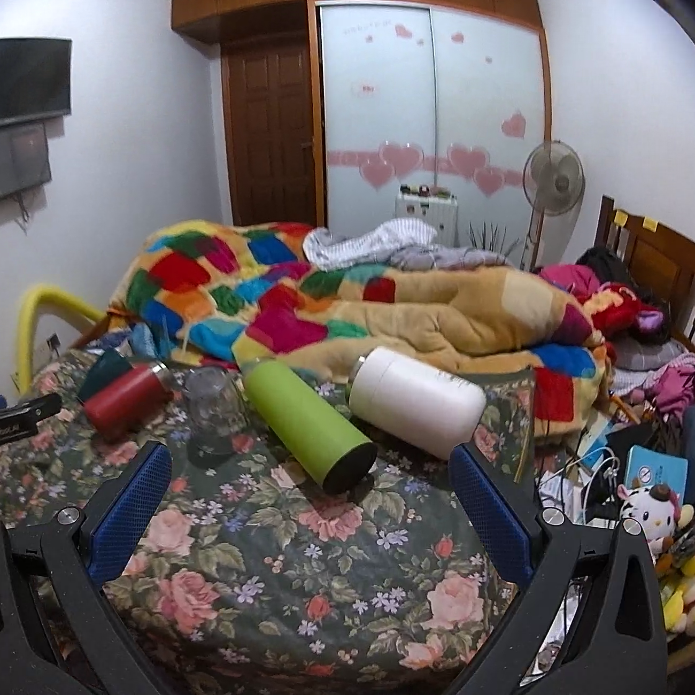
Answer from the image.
the green bottle seen at (307, 423) physical width: 6.2 cm
less depth (the patchwork quilt seen at (328, 310) vs the red tumbler seen at (128, 399)): the red tumbler
measured depth of the white tumbler seen at (416, 401): 30.5 cm
